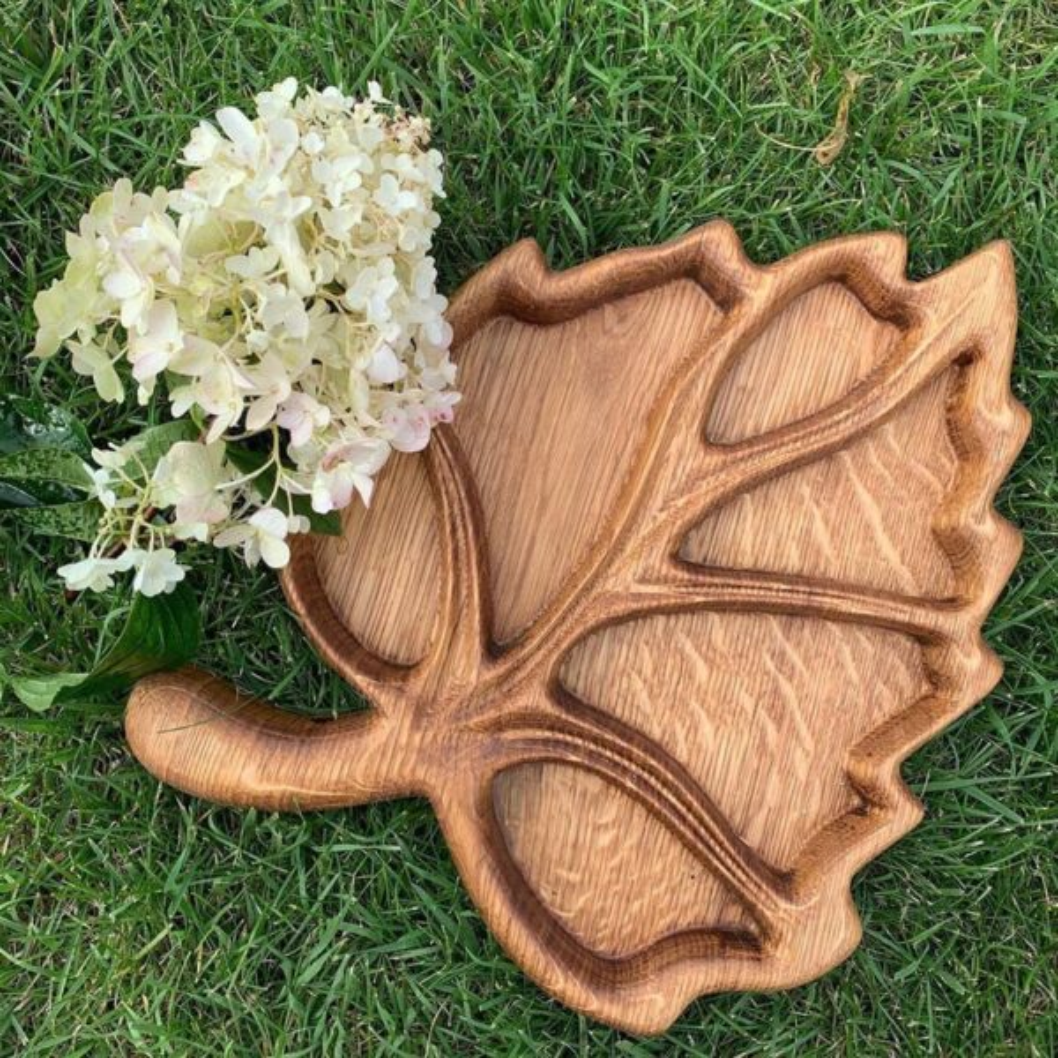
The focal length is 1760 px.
Q: Looking at the picture, what's the actual width of the hydrangea flower cluster @ <260, 325> in mm? Leave out the unit.
A: 154
Q: how far away is the hydrangea flower cluster @ <260, 325> from the camera in this shot
(Unit: mm) Leave out the unit.
A: 640
Q: Does a 490 mm opening suffice to grasp the leaf-shaped wooden tray @ <656, 603> across its width?
A: Yes
